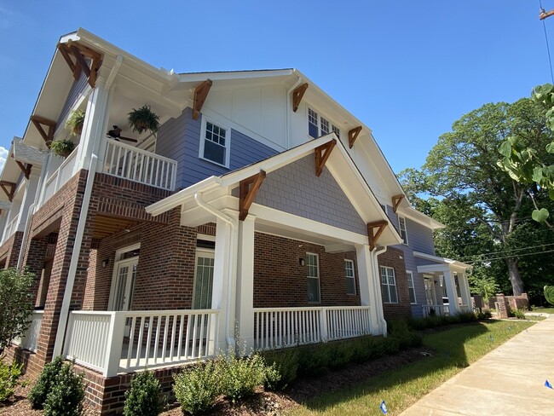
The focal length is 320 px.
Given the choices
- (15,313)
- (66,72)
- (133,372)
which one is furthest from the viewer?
(66,72)

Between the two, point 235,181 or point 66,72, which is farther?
point 66,72

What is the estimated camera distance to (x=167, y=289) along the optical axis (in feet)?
24.9

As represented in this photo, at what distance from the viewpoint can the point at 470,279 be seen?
36.6m

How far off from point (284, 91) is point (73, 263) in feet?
30.8

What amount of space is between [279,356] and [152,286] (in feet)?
12.6

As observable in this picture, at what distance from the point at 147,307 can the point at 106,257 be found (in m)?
4.27

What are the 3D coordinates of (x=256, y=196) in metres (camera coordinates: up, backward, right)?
(0.26, -7.31, -0.47)

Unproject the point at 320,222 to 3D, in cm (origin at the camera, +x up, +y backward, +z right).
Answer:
(-42, -909, 124)

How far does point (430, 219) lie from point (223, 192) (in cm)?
1968

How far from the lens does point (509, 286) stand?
35.2 meters

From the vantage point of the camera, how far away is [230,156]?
32.2ft

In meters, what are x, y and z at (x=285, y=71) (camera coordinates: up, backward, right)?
(5.02, -11.84, 0.33)

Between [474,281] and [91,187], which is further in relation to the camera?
[474,281]

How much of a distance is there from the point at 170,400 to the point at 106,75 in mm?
7350

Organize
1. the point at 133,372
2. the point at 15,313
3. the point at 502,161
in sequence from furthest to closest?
the point at 15,313 > the point at 133,372 > the point at 502,161

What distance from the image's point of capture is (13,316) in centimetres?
757

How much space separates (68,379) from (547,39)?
859 cm

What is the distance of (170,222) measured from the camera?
8.09 meters

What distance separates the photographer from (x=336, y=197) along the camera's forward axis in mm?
9844

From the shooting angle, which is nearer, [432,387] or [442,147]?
[432,387]

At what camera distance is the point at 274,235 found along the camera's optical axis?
35.8ft

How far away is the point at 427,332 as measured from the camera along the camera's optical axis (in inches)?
550
